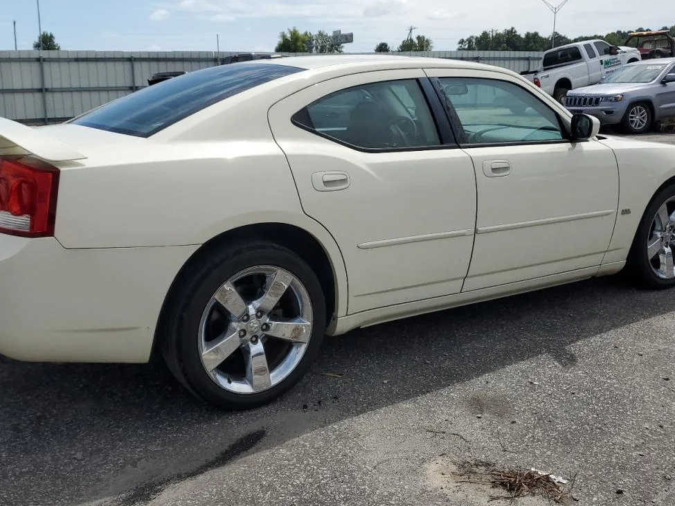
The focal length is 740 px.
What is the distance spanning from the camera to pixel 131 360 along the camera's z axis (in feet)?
10.1

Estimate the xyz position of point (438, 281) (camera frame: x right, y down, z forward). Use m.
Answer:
(0.53, 0.15, 3.90)

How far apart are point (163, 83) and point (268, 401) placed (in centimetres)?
187

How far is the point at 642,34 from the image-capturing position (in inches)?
1145

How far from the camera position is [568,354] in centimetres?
412

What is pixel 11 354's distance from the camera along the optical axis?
291 cm

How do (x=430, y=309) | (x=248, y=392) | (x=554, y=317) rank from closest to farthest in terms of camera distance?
(x=248, y=392)
(x=430, y=309)
(x=554, y=317)

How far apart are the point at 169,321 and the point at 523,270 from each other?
84.1 inches

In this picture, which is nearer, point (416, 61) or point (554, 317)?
point (416, 61)

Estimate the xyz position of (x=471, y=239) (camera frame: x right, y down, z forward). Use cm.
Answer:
(71, -7, 394)

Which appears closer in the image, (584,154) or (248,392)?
(248,392)

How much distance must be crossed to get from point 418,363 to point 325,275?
775 mm

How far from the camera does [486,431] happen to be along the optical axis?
322 cm

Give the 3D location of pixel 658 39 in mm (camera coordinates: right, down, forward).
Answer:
(12209, -8130, 28696)

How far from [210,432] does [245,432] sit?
0.49 ft

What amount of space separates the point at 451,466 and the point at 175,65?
26.2 metres

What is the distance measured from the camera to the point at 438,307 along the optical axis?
3986 mm

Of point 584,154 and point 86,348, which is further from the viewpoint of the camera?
point 584,154

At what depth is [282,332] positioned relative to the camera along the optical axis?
3378mm

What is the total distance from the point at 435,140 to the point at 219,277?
1.46m

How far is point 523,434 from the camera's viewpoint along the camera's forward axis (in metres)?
3.21

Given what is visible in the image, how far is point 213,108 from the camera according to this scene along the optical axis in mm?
3324

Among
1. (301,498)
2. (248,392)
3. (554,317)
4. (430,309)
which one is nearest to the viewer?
(301,498)
